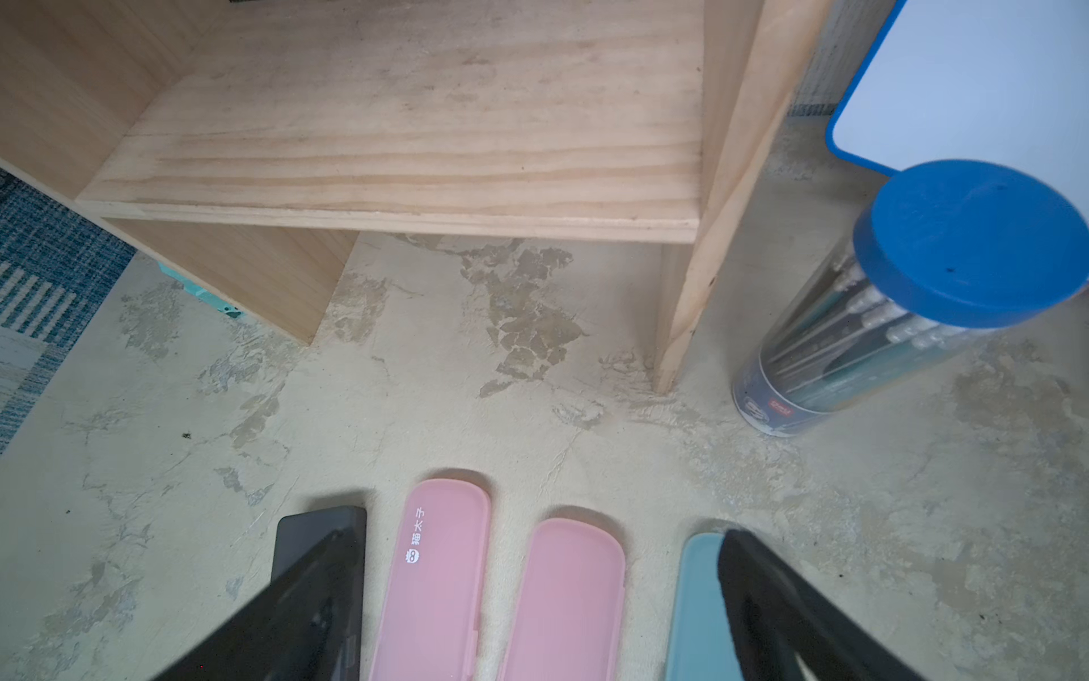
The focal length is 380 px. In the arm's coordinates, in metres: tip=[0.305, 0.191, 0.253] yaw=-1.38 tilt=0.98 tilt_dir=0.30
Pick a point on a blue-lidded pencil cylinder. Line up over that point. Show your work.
Blue-lidded pencil cylinder: at (966, 247)
Spot straight below the gripper: (588, 564)
Error right in the picture ≈ 0.156 m
Error up in the picture ≈ 0.097 m
Picture right, in the arm's axes = (cos(yaw), sin(yaw)) = (cos(-1.38), sin(-1.38)) = (0.190, -0.982)
Picture up, in the arm's axes = (-sin(yaw), cos(yaw)) = (0.982, 0.190)
Move = error right × picture right + error up × picture up = 0.156 × (0.190, -0.982) + 0.097 × (0.982, 0.190) = (0.125, -0.135) m
Goal = tip + move = (0.305, 0.191) + (0.125, -0.135) = (0.430, 0.056) m
Length of the move = √(0.125² + (-0.135)²) = 0.184 m
Already lined up (within 0.02 m)? 0.184 ≥ 0.02, so no
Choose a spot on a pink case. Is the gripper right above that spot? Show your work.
Pink case: at (425, 648)
Spot straight below the gripper: (588, 564)
Error right in the picture ≈ -0.123 m
Error up in the picture ≈ -0.054 m
Picture right, in the arm's axes = (cos(yaw), sin(yaw)) = (cos(-1.38), sin(-1.38)) = (0.190, -0.982)
Picture up, in the arm's axes = (-sin(yaw), cos(yaw)) = (0.982, 0.190)
Move = error right × picture right + error up × picture up = -0.123 × (0.190, -0.982) + (-0.054) × (0.982, 0.190) = (-0.076, 0.111) m
Goal = tip + move = (0.305, 0.191) + (-0.076, 0.111) = (0.229, 0.302) m
Length of the move = √((-0.076)² + 0.111²) = 0.135 m
Lined up (within 0.02 m)? 0.135 ≥ 0.02, so no
